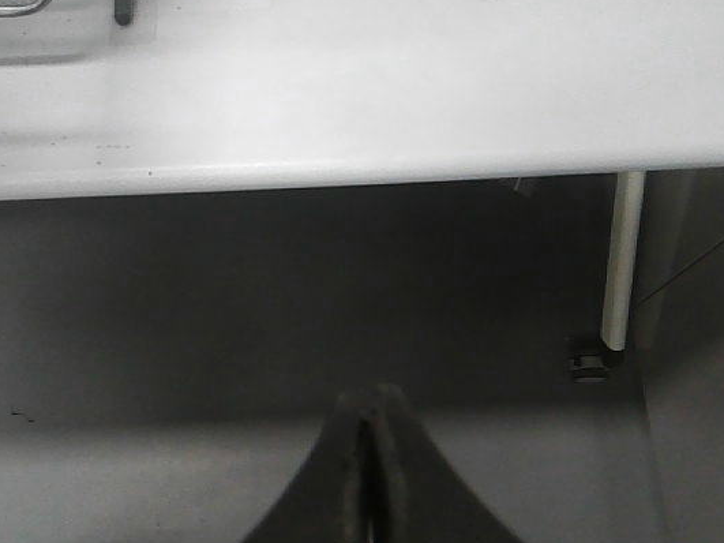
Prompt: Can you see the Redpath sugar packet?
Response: No

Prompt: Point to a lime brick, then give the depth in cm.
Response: No lime brick in view

Prompt: need distance pixel <66, 72> to the table seen at <476, 70>
Use cm.
Response: 26.2 centimetres

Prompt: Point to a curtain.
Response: Not visible

